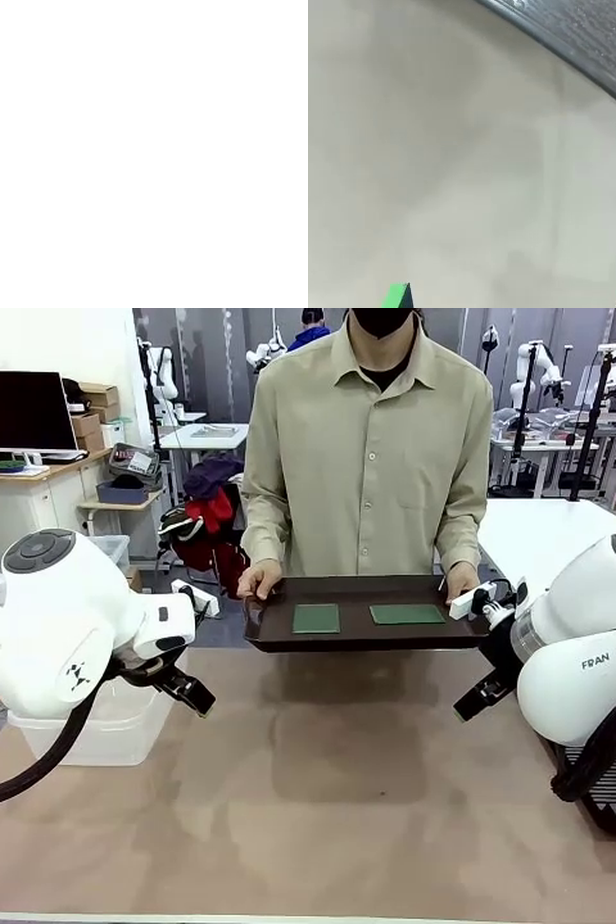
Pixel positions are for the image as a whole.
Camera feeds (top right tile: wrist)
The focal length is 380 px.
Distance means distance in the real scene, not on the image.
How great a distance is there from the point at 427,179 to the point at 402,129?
0.135ft

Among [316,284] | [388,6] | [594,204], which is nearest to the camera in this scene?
[316,284]

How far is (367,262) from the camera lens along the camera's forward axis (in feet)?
0.831

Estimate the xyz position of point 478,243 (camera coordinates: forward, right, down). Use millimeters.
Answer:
(259, 11, 62)

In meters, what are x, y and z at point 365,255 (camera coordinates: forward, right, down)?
(0.254, -0.070, 0.070)

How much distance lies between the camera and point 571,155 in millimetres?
277

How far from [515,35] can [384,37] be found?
0.107 metres

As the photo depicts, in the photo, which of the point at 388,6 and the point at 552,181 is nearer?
the point at 552,181

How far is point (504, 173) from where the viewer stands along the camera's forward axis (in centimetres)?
27.2

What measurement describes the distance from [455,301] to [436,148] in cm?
11.0

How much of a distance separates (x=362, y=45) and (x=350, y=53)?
11mm

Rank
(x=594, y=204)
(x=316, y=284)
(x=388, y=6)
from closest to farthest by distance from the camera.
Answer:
1. (x=316, y=284)
2. (x=594, y=204)
3. (x=388, y=6)

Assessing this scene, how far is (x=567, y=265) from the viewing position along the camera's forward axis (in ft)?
0.844

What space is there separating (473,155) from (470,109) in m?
0.036

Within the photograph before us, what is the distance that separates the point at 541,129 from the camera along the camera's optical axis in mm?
281

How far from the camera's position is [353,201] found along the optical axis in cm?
26.3

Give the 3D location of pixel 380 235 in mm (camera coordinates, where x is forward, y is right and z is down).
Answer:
(258, -59, 57)

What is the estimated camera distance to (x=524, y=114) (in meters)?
0.283

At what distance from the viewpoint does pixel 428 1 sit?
30.4 cm

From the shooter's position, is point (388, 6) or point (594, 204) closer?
point (594, 204)

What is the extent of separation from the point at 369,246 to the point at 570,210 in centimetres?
14.8

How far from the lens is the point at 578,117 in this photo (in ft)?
0.934
